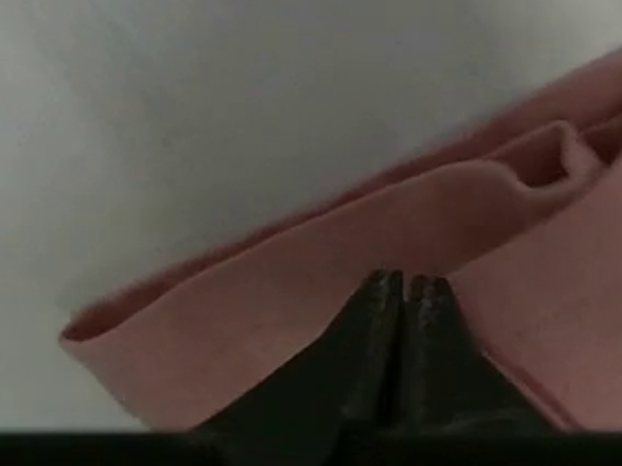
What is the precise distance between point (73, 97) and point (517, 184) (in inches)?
3.51

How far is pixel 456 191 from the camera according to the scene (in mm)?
162

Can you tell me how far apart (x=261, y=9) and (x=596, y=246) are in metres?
0.08

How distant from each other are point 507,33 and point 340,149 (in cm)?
4.0

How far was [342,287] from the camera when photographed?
0.590 feet

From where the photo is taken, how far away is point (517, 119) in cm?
15.6

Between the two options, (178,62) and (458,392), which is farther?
(178,62)

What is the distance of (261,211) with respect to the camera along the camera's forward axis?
7.19 inches

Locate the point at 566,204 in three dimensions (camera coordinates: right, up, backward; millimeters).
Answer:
(48, 5, -157)

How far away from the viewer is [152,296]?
0.646 feet

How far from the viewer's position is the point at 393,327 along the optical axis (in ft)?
0.38

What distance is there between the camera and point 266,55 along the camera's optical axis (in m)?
0.16

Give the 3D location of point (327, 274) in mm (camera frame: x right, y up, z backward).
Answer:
(4, -8, -179)

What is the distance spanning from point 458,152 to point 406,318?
5.3 cm

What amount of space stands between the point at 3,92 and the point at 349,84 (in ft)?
0.23

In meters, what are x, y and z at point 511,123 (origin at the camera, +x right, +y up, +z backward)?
(0.037, 0.020, -0.157)

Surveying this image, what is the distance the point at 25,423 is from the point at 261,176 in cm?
10.3

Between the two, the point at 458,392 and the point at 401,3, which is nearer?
the point at 458,392

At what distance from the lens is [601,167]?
0.501ft

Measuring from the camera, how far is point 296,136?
171 mm

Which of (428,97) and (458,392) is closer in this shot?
(458,392)
